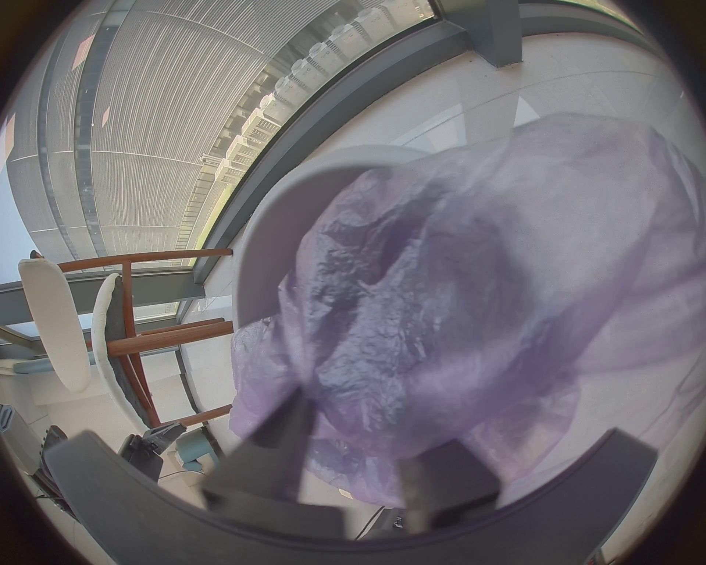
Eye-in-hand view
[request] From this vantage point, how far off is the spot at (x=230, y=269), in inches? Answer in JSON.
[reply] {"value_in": 26.5}
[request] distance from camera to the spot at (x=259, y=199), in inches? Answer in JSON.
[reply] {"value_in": 18.9}
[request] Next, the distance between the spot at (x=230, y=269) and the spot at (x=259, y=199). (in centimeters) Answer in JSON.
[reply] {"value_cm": 34.3}
